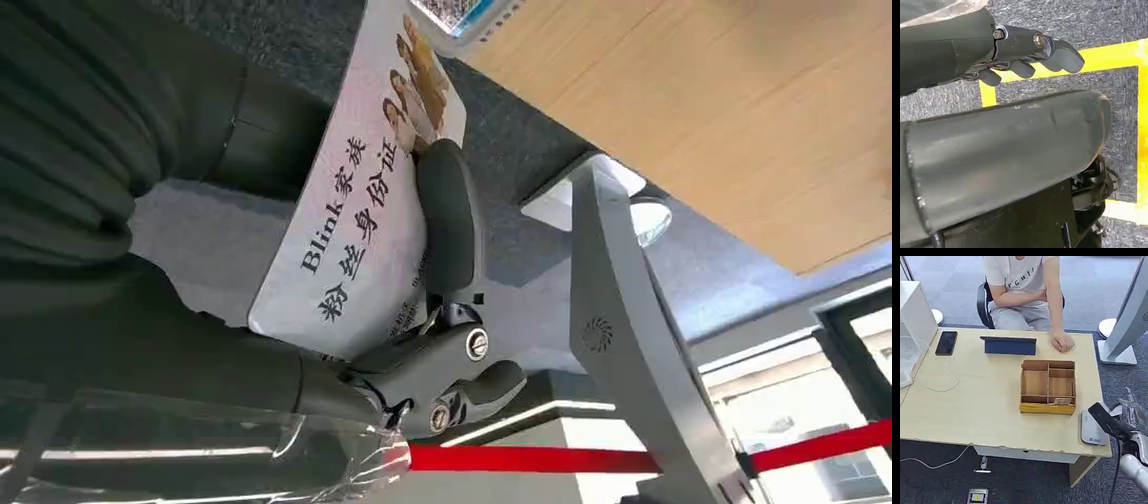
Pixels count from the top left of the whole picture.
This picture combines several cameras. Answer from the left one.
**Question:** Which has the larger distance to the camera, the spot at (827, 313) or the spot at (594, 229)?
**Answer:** The spot at (827, 313).

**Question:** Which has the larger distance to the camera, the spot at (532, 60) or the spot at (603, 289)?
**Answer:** The spot at (603, 289).

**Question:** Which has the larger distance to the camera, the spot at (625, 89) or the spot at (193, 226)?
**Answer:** The spot at (193, 226).

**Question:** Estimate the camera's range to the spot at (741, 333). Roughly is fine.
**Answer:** 10 feet.

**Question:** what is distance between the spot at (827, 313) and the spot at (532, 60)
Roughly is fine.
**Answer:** 12 feet.

